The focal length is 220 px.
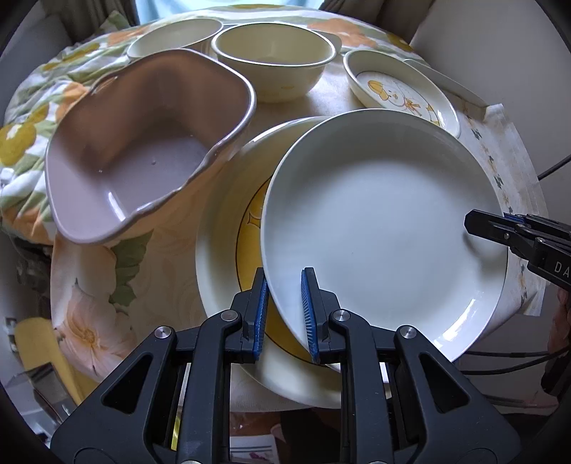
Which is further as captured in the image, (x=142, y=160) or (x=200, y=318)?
(x=142, y=160)

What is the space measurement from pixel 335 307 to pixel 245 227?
0.073 m

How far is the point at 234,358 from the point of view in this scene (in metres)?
0.066

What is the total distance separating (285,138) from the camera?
0.152 meters

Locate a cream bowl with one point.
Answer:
(273, 61)

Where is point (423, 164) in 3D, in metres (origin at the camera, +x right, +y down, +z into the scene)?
(0.113, -0.046, 0.152)

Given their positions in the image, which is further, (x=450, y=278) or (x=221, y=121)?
(x=221, y=121)

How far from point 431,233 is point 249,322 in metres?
0.140

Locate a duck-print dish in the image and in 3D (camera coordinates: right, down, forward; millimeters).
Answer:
(403, 89), at (177, -197, 252)

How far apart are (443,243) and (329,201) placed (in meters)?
0.095

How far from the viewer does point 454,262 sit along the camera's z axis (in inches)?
4.96

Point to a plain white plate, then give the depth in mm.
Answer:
(382, 228), 140 mm

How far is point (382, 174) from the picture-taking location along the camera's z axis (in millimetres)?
151

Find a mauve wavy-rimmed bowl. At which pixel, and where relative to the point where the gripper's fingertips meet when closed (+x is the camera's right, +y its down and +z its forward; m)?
(143,150), offset (-0.136, -0.102, 0.039)

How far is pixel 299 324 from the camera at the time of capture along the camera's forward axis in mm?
95

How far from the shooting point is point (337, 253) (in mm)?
131

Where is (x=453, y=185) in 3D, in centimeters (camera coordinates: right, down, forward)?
(14.1, -2.9, 14.3)

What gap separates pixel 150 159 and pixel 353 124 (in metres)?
0.176

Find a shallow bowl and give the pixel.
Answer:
(175, 36)

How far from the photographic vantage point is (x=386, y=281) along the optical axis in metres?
0.127

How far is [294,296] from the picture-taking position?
0.107m

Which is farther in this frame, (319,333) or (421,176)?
(421,176)
